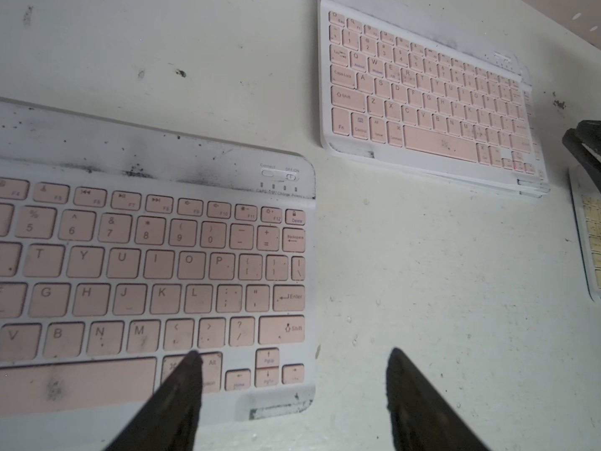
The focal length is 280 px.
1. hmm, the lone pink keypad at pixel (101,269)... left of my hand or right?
left
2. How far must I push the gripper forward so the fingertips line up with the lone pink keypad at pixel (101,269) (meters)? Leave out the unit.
0.049
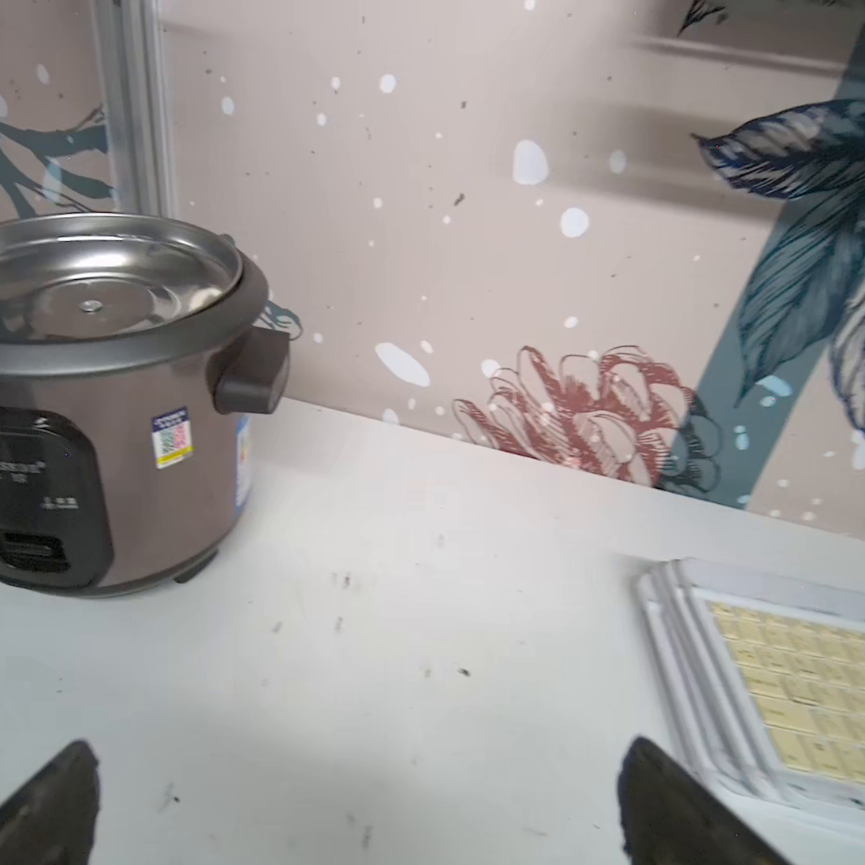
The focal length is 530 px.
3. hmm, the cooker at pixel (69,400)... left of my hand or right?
left
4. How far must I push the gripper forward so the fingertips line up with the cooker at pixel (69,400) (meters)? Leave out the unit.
0.151
